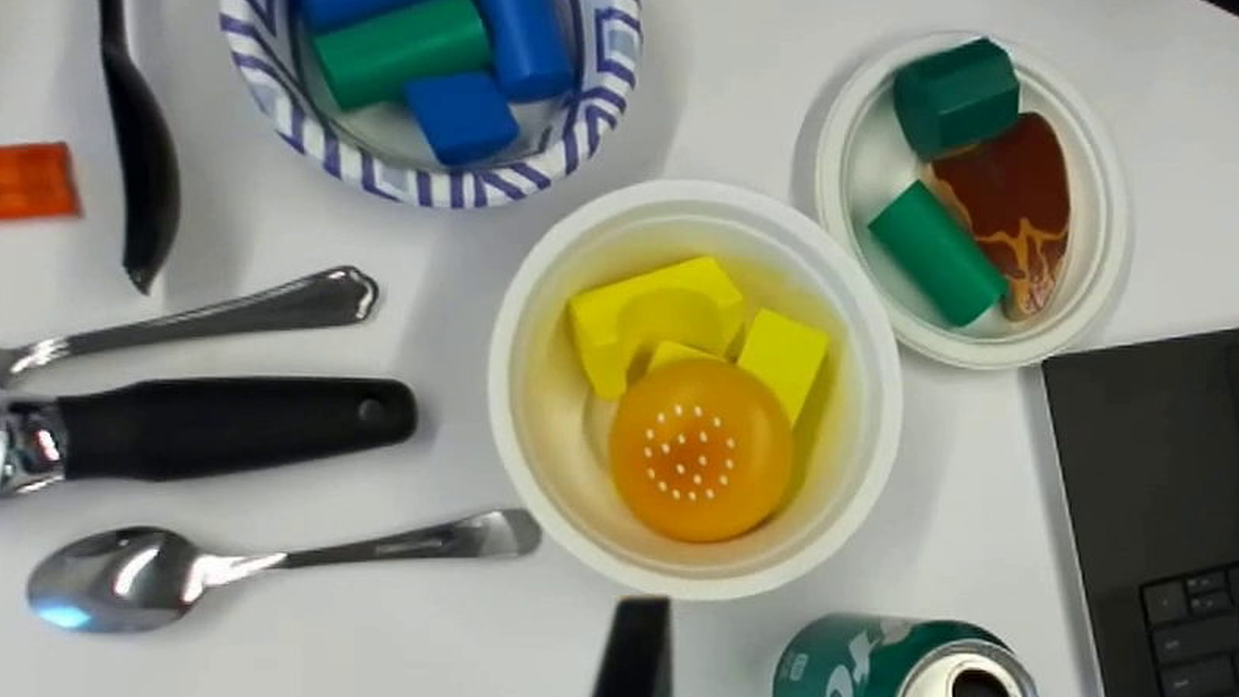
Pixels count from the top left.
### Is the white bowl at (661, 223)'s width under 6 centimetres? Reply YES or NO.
NO

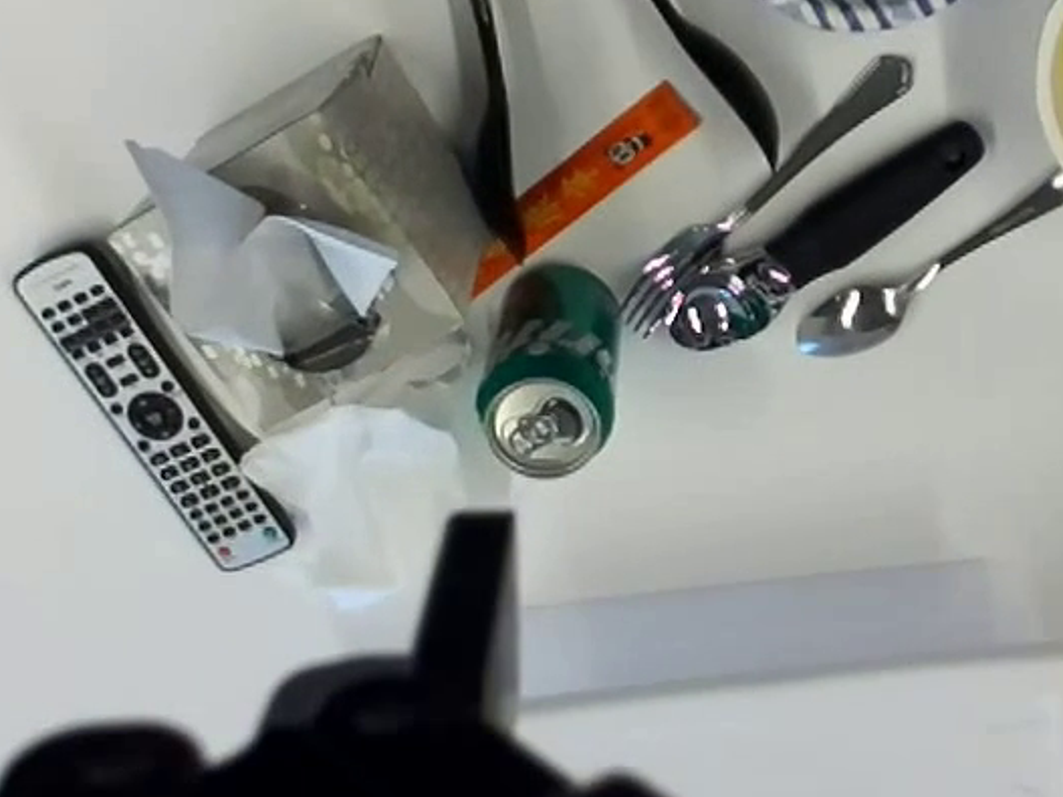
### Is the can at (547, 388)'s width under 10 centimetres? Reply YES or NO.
YES

